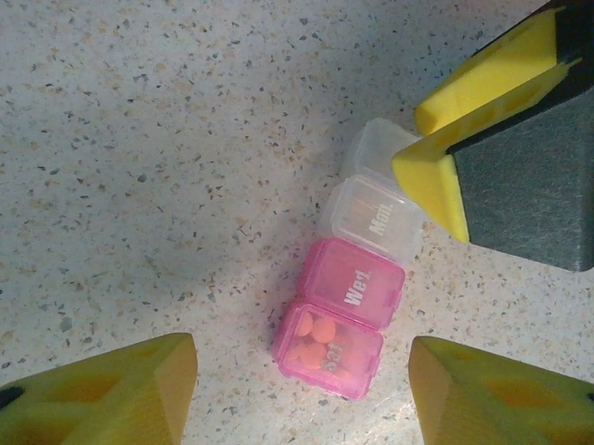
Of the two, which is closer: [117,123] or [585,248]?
[585,248]

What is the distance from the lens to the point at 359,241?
149 mm

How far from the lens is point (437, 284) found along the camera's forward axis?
183mm

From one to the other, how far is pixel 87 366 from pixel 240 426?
0.10 meters

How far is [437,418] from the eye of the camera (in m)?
0.07

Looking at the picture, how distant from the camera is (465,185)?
111 millimetres

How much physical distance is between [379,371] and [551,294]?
11.5cm

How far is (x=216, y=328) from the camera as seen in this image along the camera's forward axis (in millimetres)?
151

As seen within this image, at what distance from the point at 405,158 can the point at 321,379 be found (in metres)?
0.09

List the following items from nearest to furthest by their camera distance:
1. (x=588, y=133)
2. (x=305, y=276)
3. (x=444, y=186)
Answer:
1. (x=588, y=133)
2. (x=444, y=186)
3. (x=305, y=276)

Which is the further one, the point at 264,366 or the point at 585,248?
the point at 264,366

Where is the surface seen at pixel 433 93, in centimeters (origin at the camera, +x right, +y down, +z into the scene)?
(6.3, -5.9, 16.5)

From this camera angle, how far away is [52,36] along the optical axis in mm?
145

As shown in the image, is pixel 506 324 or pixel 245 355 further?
pixel 506 324

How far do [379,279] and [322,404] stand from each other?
0.06 m

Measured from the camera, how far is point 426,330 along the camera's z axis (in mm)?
178

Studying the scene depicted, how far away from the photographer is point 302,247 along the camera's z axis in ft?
0.54

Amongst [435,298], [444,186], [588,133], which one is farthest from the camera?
[435,298]

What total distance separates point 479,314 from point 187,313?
146 millimetres

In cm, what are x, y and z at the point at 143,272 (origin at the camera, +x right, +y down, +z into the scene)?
(-6.2, 2.0, 14.5)

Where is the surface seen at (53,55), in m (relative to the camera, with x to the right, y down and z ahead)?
(-0.099, -0.068, 0.145)

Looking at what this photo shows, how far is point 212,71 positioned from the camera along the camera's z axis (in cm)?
16.2

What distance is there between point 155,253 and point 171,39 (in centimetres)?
9.5
